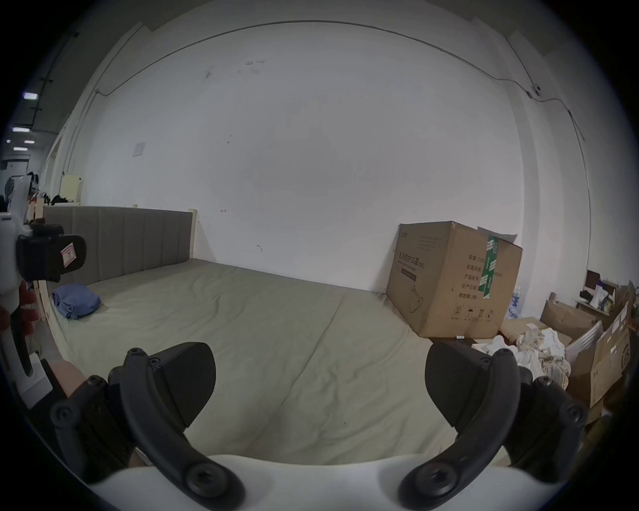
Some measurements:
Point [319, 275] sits 129.2 cm from the camera.
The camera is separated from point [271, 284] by 105.1 cm.
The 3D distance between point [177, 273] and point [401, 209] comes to 147.6 cm.
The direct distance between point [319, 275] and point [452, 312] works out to 86.1 cm.
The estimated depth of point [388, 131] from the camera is 112.0 cm.
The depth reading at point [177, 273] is 88.7 cm.
